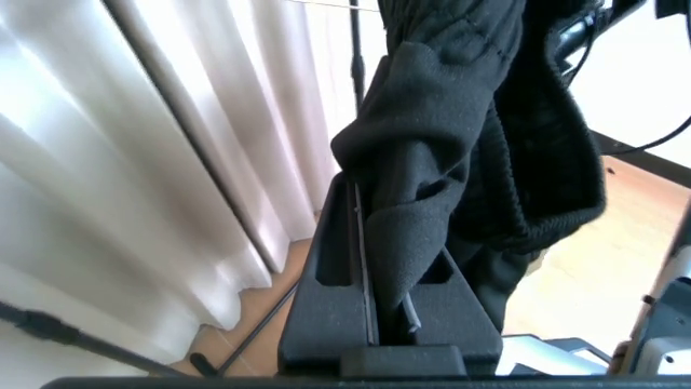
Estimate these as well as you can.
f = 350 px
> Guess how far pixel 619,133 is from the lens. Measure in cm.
156.3 centimetres
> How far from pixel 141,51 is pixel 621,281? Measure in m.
1.598 metres
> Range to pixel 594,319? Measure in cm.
119.6 centimetres
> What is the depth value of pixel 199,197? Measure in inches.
34.5 inches
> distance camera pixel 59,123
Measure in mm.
571 millimetres
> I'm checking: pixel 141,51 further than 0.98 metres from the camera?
no
